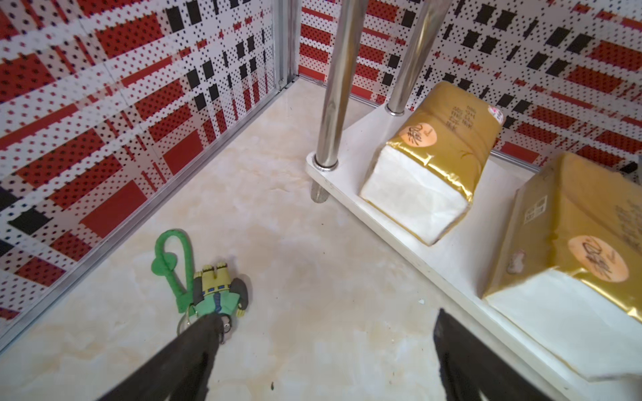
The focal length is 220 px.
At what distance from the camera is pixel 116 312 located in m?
0.209

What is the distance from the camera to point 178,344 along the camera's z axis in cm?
7.7

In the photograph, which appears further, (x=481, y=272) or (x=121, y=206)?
(x=121, y=206)

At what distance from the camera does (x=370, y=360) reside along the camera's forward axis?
0.707 feet

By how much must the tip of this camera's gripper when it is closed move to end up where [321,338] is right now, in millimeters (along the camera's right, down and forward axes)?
(-2, 78, 125)

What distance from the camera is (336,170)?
0.257 m

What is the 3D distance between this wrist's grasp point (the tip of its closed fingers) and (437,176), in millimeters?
132

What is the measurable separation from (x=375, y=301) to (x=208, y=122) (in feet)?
1.190

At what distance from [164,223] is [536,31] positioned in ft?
1.899

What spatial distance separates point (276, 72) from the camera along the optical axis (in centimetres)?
49.3

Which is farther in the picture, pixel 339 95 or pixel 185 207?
pixel 185 207

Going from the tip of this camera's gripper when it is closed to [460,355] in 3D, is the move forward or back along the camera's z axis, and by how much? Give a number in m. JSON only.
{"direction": "back", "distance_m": 0.020}

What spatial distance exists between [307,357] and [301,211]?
5.98 inches

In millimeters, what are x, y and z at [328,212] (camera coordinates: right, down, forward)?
(7, 19, 303)

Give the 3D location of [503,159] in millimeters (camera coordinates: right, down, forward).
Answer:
(370, -74, 463)

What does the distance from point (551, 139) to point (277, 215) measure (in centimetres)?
53.1

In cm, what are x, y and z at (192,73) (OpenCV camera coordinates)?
(-18.4, -16.3, 31.5)

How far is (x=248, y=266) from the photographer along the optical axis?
24.9cm

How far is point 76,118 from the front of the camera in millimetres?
218

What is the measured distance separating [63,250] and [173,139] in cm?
17.1

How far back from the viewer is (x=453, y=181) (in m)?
0.167

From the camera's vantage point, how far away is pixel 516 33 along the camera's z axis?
0.351 metres

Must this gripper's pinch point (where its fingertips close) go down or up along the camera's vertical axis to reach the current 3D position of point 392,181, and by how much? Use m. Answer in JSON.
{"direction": "up", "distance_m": 0.064}

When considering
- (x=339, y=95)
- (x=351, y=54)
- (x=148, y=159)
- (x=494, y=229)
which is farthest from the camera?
(x=148, y=159)

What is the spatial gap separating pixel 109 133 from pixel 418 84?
0.502 meters

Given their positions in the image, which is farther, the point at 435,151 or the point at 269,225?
the point at 269,225

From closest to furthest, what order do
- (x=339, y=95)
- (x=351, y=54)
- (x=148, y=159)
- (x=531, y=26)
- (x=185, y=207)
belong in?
(x=351, y=54), (x=339, y=95), (x=185, y=207), (x=148, y=159), (x=531, y=26)
